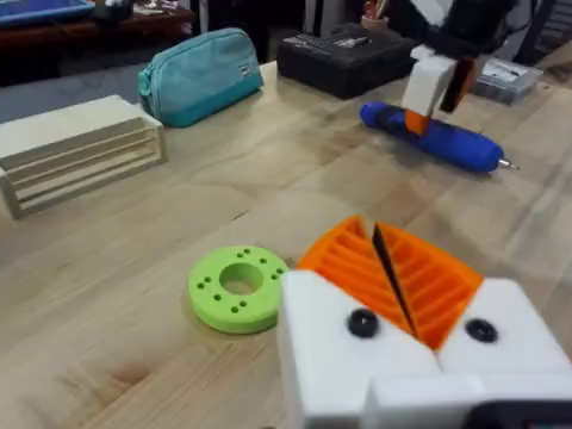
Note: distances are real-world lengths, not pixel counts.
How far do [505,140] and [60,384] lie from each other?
0.646m

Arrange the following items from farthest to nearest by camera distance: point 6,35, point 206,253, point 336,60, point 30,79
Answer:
point 30,79 > point 6,35 > point 336,60 > point 206,253

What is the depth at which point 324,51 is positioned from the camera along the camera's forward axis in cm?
73.7

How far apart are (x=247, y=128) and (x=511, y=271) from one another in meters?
0.389

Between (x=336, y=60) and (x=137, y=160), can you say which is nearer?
(x=137, y=160)

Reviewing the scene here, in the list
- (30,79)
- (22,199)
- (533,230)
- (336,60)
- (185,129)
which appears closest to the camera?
(22,199)

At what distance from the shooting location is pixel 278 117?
0.665 metres

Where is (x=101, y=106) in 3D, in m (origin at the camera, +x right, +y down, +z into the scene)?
(-0.230, -0.135, 0.536)

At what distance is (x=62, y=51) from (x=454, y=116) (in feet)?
4.019

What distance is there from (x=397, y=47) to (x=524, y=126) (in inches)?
10.15

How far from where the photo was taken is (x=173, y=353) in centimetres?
32.6

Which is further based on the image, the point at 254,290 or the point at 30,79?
the point at 30,79

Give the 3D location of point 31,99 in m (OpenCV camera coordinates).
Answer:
(-0.740, -0.334, 1.243)

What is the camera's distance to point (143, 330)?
339 mm

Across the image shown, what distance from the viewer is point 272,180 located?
0.525 metres

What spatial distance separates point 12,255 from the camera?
39.4 cm

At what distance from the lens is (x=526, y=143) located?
651 millimetres

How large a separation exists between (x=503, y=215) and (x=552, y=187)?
109 mm

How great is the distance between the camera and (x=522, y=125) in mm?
701

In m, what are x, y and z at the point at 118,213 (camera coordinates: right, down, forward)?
(-0.177, -0.001, 0.453)

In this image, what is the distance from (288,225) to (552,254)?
27.2 cm

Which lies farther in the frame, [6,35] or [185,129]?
[6,35]

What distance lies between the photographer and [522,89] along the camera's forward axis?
769mm
